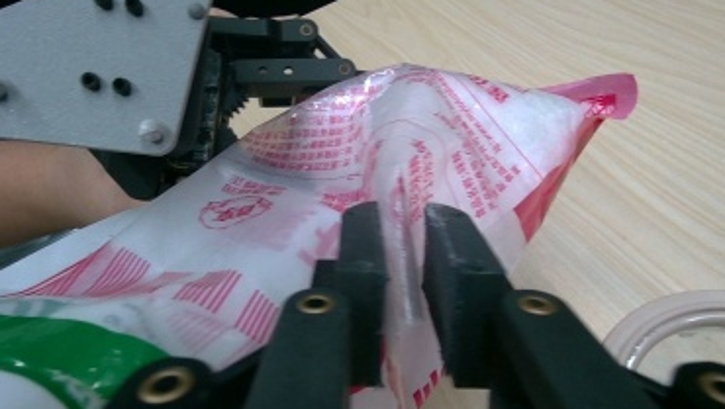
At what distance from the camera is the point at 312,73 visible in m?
0.174

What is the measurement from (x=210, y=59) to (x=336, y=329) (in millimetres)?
133

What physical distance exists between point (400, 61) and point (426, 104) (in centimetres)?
26.3

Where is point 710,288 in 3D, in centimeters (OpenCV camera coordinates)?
(17.2, 4.2, 20.7)

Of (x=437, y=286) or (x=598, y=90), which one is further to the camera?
(x=598, y=90)

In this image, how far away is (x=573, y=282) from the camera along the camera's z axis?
0.223 meters

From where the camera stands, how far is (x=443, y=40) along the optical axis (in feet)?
1.263

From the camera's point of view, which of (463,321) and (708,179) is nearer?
(463,321)

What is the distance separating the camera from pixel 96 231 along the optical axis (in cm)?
13.4

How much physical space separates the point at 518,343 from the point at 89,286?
0.373 feet

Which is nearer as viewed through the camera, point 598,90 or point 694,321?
point 694,321

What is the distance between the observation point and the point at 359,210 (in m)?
0.102

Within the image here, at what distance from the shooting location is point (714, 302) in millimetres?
116

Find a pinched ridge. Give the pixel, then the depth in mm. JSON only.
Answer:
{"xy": [402, 231], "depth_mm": 100}

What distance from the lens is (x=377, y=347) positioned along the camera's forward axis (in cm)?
7.6

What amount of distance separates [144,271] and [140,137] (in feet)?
0.124

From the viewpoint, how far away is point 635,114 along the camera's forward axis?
0.285m

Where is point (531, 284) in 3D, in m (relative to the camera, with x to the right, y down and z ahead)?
(0.091, 0.043, 0.227)
